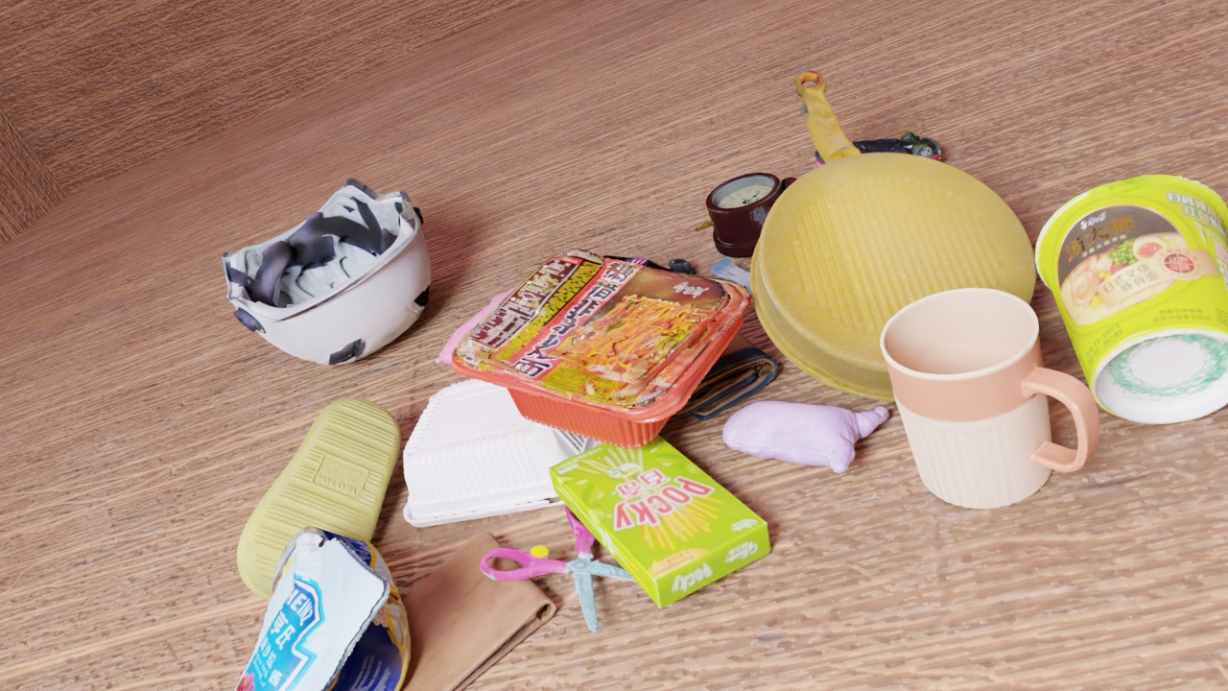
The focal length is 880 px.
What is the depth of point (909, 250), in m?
0.652
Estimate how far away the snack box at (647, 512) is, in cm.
59.7
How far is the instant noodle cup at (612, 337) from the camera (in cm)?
65.4
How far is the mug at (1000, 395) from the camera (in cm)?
50.7
